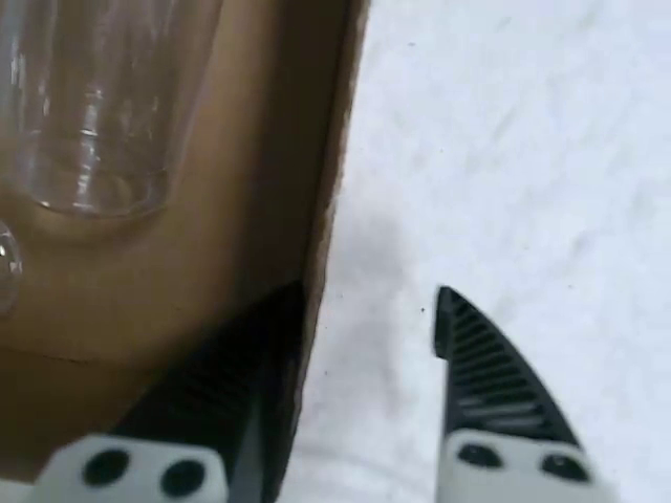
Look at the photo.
I want to know how far the point at [655, 429] is from the camera. Answer in cm. Just the number. -> 15.7
Length of the straight line joining the point at [586, 271] and the point at [655, 429], in cm? Just the number. -> 5.9
Need to know if the point at [501, 480] is further from the camera than the point at [620, 188]. Write 1 for yes and 0 for no. -> 0
Camera-to-point at [558, 379] range, in cm? Just the number. -> 15.5
distance from the point at [558, 379] to the point at [501, 480], in cm? Just the number. -> 9.3
